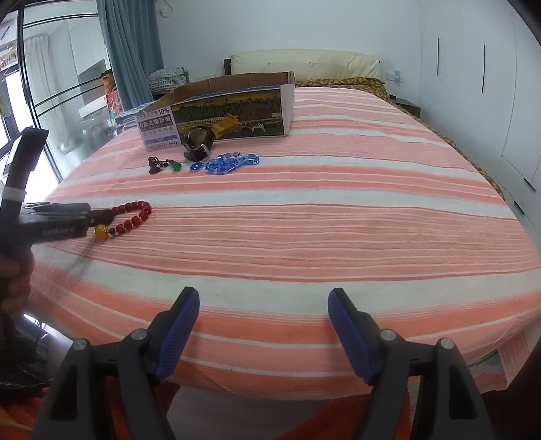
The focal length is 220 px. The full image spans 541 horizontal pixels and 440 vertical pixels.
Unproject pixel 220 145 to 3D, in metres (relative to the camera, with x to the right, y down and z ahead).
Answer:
(-0.078, -0.119, 0.335)

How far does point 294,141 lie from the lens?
320 mm

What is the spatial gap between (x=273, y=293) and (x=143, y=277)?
0.341ft

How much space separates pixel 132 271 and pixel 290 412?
2.313 ft

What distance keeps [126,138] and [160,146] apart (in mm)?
245

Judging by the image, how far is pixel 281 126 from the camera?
0.33m

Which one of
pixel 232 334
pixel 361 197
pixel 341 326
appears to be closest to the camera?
pixel 341 326

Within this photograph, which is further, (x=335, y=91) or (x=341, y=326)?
(x=335, y=91)

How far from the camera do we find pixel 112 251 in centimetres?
17.6

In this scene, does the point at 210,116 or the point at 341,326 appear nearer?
the point at 341,326

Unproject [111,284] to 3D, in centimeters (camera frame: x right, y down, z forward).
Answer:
(-13.3, 5.3, 14.6)

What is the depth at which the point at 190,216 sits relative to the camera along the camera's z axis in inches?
7.99

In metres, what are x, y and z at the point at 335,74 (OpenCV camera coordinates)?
(0.708, -1.553, 1.923)

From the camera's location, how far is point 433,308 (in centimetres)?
11.2

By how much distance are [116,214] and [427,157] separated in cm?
44.0

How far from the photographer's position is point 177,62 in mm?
2025

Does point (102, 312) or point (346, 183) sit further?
point (346, 183)

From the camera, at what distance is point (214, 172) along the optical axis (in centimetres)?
26.6

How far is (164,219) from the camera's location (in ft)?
0.67

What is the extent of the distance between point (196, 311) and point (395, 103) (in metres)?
2.68

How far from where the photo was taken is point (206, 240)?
17.8 centimetres

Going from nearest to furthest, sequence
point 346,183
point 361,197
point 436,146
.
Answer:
point 361,197
point 346,183
point 436,146

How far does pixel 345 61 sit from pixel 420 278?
8.318 feet
